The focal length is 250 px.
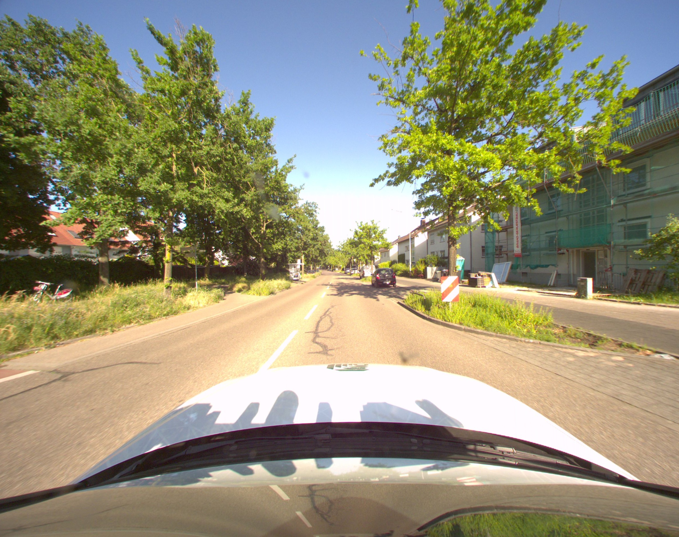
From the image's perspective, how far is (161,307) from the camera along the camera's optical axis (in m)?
9.34

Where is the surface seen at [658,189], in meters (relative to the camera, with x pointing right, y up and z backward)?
(13.31, 3.22, -10.78)

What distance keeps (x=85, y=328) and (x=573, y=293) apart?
16.9m

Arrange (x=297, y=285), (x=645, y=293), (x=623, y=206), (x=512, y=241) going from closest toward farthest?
(x=645, y=293) < (x=623, y=206) < (x=512, y=241) < (x=297, y=285)

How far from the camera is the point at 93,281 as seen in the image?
758 inches

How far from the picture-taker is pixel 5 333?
543 cm

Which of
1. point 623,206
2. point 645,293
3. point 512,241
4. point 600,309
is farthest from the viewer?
point 512,241

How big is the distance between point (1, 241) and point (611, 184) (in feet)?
99.1

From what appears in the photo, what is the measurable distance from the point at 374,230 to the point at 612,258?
20147mm

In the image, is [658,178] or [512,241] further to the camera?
[512,241]

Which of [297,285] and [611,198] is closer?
[611,198]

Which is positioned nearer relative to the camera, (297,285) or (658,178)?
(658,178)

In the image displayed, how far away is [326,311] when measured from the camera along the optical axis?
9.11 m

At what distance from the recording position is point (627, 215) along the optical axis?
12722 millimetres

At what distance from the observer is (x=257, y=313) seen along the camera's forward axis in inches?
368

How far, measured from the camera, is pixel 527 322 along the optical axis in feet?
20.1

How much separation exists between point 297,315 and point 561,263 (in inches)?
703

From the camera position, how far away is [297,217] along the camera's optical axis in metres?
19.9

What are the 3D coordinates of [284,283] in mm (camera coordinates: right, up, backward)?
(-4929, -1338, -20919)

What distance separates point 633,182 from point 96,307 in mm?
22538

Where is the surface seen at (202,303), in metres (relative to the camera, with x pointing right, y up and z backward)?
(-6.58, -1.66, -11.75)

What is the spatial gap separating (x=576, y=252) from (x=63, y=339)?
913 inches

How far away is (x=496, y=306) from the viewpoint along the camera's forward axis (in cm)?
697
